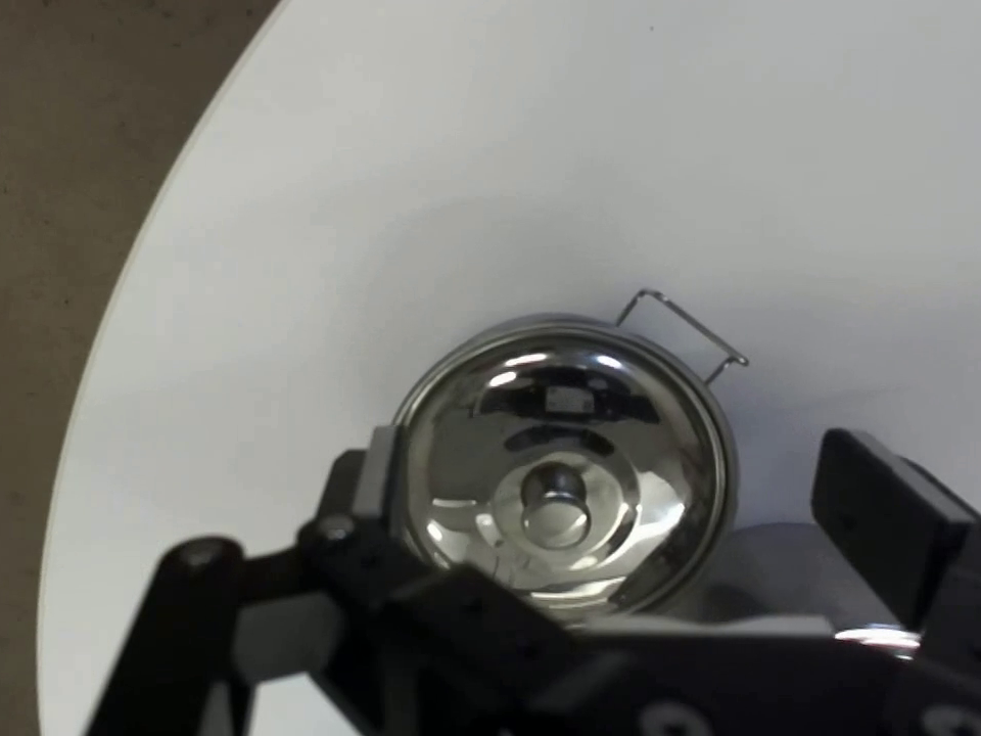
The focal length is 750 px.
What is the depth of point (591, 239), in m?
0.235
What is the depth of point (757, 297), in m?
0.234
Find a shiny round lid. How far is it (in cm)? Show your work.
Pixel: (569, 473)
Edges: (412, 392), (718, 531)
Apparent size = √((718 − 412)² + (531 − 392)²) = 336 px
Actual size ≈ 9.5 cm
Distance = focal length × actual size ÷ apparent size = 750 × 9.5 ÷ 336 = 21.2 cm
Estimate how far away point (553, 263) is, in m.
0.238
